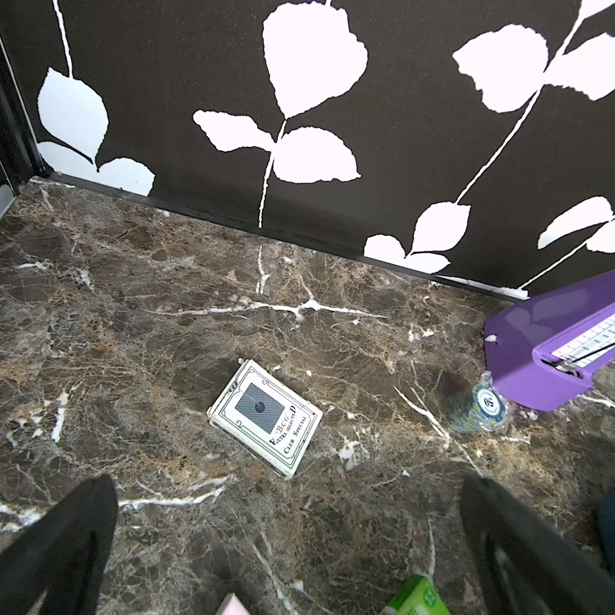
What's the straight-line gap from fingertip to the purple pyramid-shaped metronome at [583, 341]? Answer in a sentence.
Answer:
The distance from the fingertips to the purple pyramid-shaped metronome at [583, 341] is 0.421 m.
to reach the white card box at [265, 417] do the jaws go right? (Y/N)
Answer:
N
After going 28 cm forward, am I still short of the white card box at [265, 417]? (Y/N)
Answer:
N
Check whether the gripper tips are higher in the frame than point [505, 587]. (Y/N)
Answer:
Y.
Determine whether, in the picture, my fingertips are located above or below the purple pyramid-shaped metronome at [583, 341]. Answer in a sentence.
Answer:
The fingertips appear below the purple pyramid-shaped metronome at [583, 341] in the picture.
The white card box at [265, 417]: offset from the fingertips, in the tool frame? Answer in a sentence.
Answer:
The TCP reaches the white card box at [265, 417] after a tool-frame translation of 0.028 m to the left, 0.151 m down and 0.179 m forward.
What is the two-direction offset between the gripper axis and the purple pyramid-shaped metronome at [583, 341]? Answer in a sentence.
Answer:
To line the gripper up with the purple pyramid-shaped metronome at [583, 341] in its own frame, it should move 0.315 m to the right and 0.120 m down.
